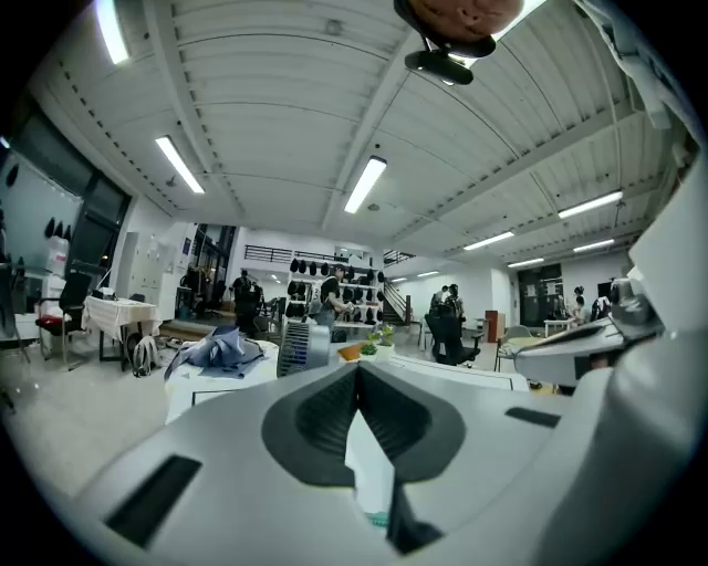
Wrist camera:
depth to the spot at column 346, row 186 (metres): 2.37
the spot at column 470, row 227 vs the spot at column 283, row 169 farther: spot at column 470, row 227
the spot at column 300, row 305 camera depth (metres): 2.86
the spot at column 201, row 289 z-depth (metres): 3.79
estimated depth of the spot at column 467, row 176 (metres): 1.88
